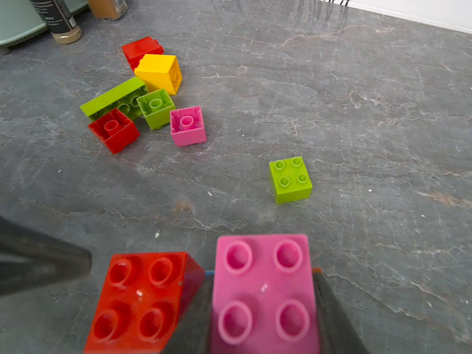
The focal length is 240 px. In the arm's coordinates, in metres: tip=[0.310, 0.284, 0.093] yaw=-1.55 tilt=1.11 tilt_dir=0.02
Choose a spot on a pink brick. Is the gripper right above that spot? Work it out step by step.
Pink brick: at (263, 288)
Going straight down, the gripper lands at: (264, 286)
Error right in the image ≈ 0.000 m
Error up in the image ≈ -0.005 m
Image right, in the arm's axes = (cos(yaw), sin(yaw)) = (cos(-1.55), sin(-1.55)) = (0.021, -1.000)
Image up, in the arm's axes = (-sin(yaw), cos(yaw)) = (1.000, 0.021)
Move = error right × image right + error up × image up = 0.000 × (0.021, -1.000) + (-0.005) × (1.000, 0.021) = (-0.005, 0.000) m
Goal = tip + move = (0.310, 0.284) + (-0.005, 0.000) = (0.305, 0.284) m
Length of the move = √((-0.005)² + 0.000²) = 0.005 m
Lined up (within 0.02 m)? 0.005 < 0.02, so yes
